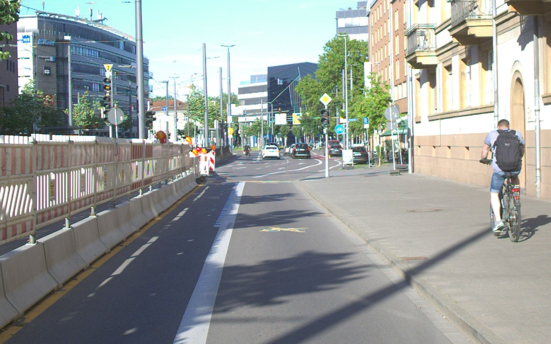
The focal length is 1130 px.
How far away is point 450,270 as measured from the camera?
1315 centimetres

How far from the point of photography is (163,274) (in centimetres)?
1340

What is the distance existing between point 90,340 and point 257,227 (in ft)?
40.0

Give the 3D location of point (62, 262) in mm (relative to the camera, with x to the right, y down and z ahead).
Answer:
(-2294, 977, 12208)

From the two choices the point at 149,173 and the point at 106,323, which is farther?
the point at 149,173

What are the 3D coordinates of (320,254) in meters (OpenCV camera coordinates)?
(0.62, 1.15, 15.86)

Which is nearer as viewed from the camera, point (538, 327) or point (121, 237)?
point (538, 327)

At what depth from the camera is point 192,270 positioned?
1381 centimetres

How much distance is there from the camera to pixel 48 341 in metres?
8.90

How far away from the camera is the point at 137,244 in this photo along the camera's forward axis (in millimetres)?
17329

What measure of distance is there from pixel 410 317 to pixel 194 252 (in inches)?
249

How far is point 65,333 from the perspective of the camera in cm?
928

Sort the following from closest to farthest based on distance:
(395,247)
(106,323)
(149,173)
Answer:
(106,323) → (395,247) → (149,173)

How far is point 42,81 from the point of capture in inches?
3048

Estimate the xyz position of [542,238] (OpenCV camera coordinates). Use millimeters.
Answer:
(3883, 958, 16527)

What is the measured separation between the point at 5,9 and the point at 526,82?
1468 cm

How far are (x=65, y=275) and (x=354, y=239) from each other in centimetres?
726

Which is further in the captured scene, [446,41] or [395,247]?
[446,41]

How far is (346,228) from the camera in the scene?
2111 centimetres

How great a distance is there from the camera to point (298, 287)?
12.3 metres

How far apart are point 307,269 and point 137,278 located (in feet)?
7.31

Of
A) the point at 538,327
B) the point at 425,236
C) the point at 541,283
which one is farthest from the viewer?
the point at 425,236

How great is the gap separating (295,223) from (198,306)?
37.3 ft
